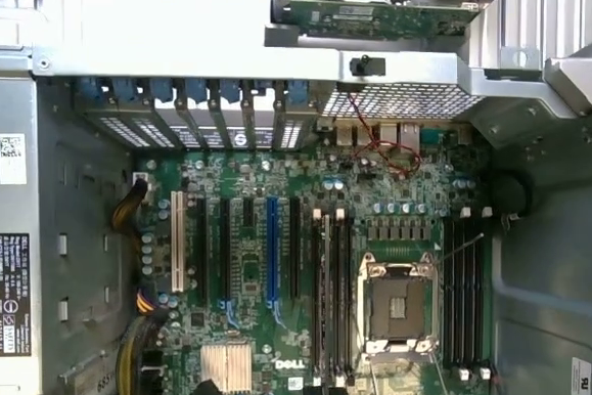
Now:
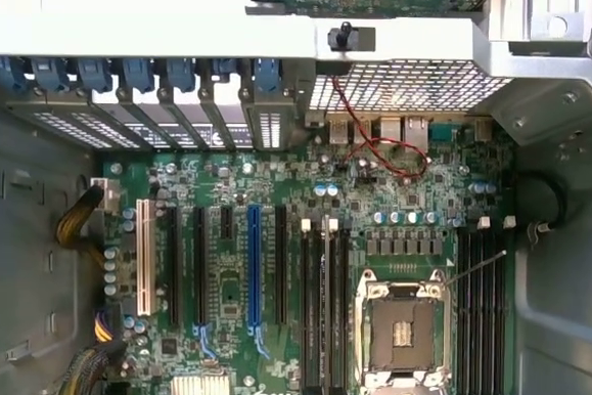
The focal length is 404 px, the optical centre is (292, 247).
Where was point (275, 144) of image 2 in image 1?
[291, 145]
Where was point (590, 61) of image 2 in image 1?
[545, 85]
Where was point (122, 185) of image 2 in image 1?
[156, 179]
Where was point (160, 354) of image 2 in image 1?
[189, 326]
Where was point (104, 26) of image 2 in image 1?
[181, 54]
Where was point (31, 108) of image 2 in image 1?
[101, 114]
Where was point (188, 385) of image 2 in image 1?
[215, 352]
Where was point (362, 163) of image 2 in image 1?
[364, 161]
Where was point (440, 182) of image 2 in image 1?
[428, 178]
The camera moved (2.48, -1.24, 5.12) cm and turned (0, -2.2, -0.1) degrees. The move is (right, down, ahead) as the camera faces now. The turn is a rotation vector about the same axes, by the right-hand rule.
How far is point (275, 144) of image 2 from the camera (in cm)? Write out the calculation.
Match in image 1: (291, 145)
Lens distortion: small
Without the rotation = (291, 145) rotated by (0, 2.2, 0.1) degrees = (307, 145)
Shift in x = 307 - 275 = 32 px
Pixels from centre = 307 - 292 = 15 px
Depth = (focal length × move right - pixels from centre × move ahead) / shift = (404 × 2.48 - 15 × 5.12) / 32 = (1001.92 - 76.8) / 32 = 925.12 / 32 = 28.9 cm
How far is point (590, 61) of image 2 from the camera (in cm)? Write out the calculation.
Match in image 1: (545, 85)
Lens distortion: small
Without the rotation = (545, 85) rotated by (0, 2.2, 0.1) degrees = (567, 81)
Shift in x = 567 - 590 = -23 px
Pixels from centre = 567 - 292 = 275 px
Depth = (focal length × move right - pixels from centre × move ahead) / shift = (404 × 2.48 - 275 × 5.12) / (-23) = (1001.92 - 1408) / (-23) = -406.08 / (-23) = 17.7 cm
